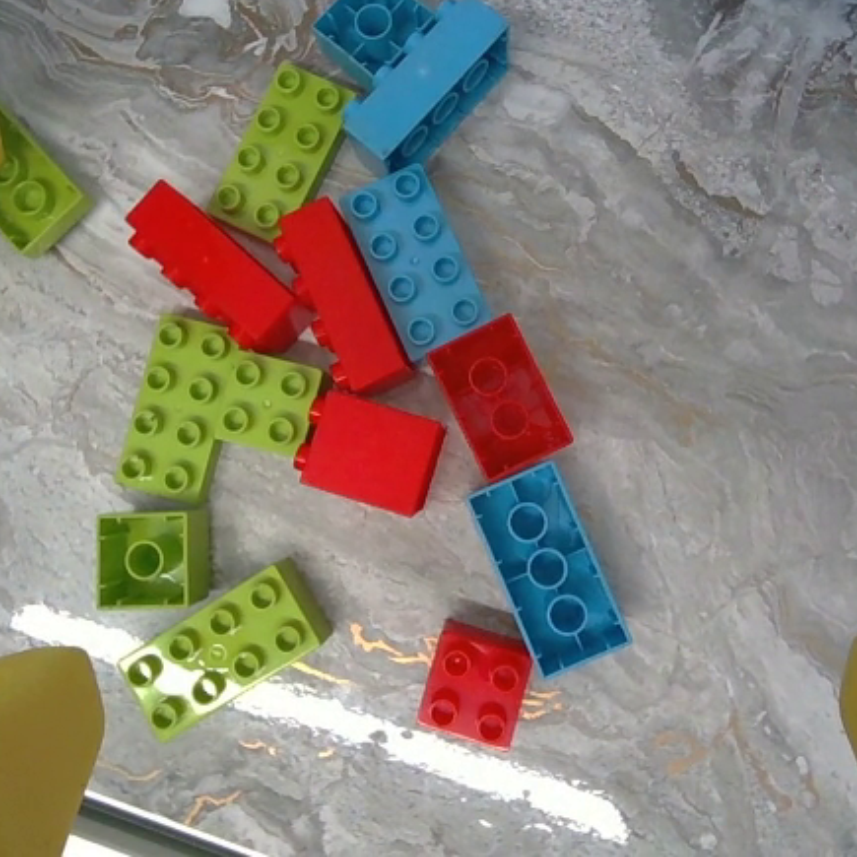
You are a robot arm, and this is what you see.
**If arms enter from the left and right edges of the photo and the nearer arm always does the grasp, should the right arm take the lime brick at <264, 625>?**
no

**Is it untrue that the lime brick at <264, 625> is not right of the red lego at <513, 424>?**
no

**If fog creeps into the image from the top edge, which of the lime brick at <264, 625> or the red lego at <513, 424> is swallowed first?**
the red lego

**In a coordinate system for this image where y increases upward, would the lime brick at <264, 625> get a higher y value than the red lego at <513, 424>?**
no

